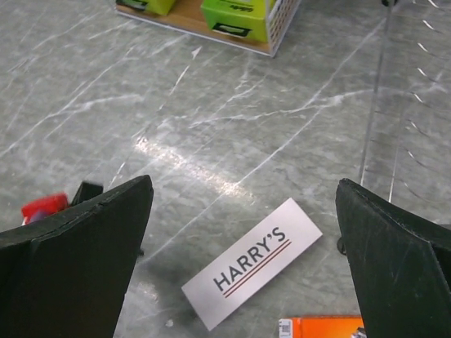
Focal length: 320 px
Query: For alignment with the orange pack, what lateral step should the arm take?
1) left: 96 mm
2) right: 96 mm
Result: 2) right: 96 mm
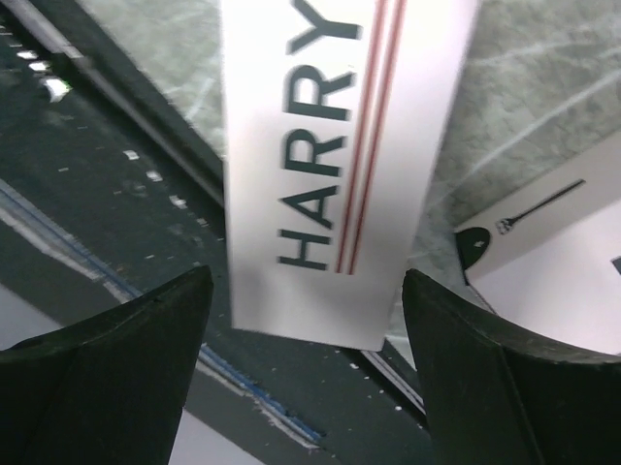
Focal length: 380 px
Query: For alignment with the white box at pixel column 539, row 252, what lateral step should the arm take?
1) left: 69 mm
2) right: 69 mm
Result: 2) right: 69 mm
